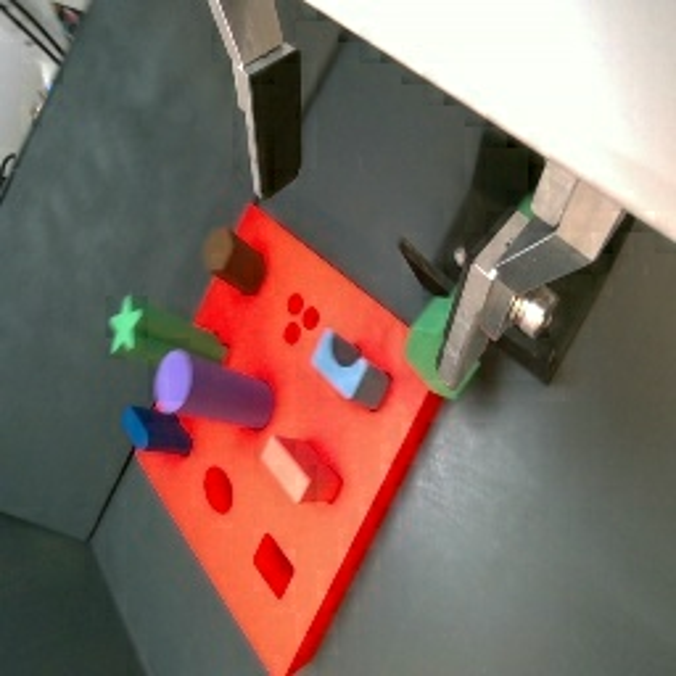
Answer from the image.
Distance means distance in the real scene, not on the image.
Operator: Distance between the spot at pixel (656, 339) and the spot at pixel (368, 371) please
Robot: 205 millimetres
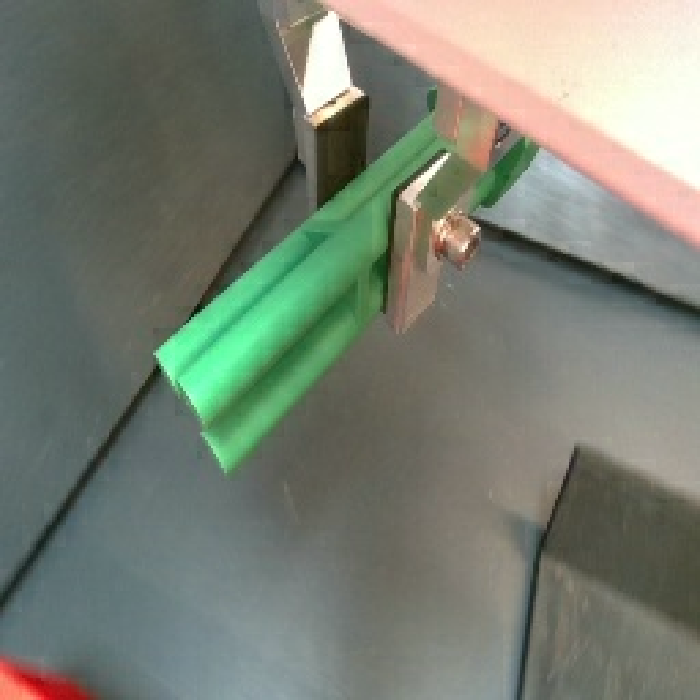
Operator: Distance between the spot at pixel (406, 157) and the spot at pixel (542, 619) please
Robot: 152 millimetres
